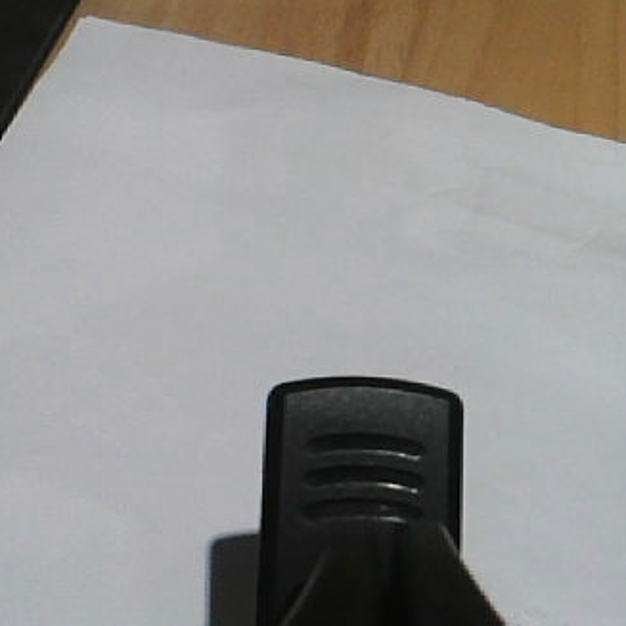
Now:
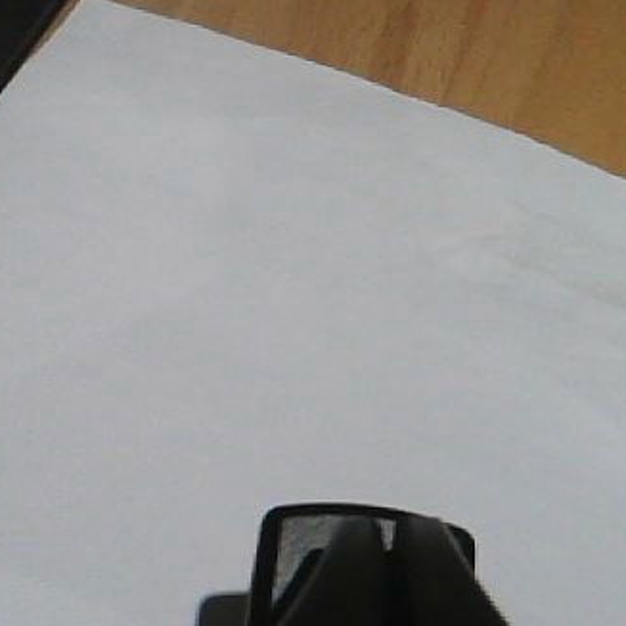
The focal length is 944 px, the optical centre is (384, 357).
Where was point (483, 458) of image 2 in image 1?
[457, 374]
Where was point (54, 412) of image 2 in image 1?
[93, 365]
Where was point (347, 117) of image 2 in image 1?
[318, 100]
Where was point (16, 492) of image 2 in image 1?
[69, 431]
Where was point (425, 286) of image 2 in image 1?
[397, 236]
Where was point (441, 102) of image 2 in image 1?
[400, 79]
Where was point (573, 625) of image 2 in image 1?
[542, 502]
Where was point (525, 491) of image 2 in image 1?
[494, 398]
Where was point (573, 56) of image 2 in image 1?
[514, 28]
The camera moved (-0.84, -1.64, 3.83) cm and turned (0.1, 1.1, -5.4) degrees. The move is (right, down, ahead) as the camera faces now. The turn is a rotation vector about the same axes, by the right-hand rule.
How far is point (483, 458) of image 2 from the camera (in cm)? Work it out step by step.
Match in image 1: (457, 374)
Lens distortion: small
Corrected for the turn = (457, 374) rotated by (-0.1, -1.1, 5.4) degrees = (437, 382)
Shift in y = 382 − 458 = -76 px
Pixels from centre = 382 − 357 = 25 px
Depth = (focal length × move down − pixels from centre × move ahead) ÷ shift = (944 × (-1.64) − 25 × 3.83) ÷ (-76) = (-1548.16 − 95.75) ÷ (-76) = -1643.91 ÷ (-76) = 21.6 cm
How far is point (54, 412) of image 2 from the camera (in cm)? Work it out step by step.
Match in image 1: (93, 365)
Lens distortion: small
Corrected for the turn = (93, 365) rotated by (-0.1, -1.1, 5.4) degrees = (74, 338)
Shift in y = 338 − 412 = -74 px
Pixels from centre = 338 − 357 = -19 px
Depth = (focal length × move down − pixels from centre × move ahead) ÷ shift = (944 × (-1.64) − (-19) × 3.83) ÷ (-74) = (-1548.16 − (-72.77)) ÷ (-74) = -1475.39 ÷ (-74) = 19.9 cm
